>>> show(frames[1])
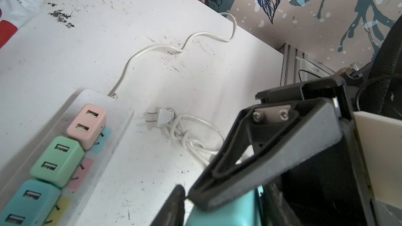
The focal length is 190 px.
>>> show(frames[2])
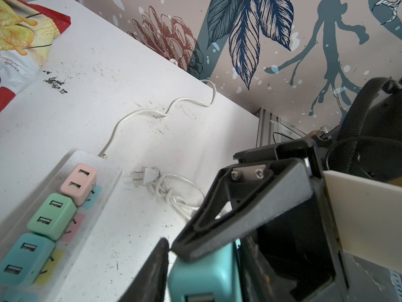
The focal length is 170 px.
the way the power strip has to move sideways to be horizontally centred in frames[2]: right.
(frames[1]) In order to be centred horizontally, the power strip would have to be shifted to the right.
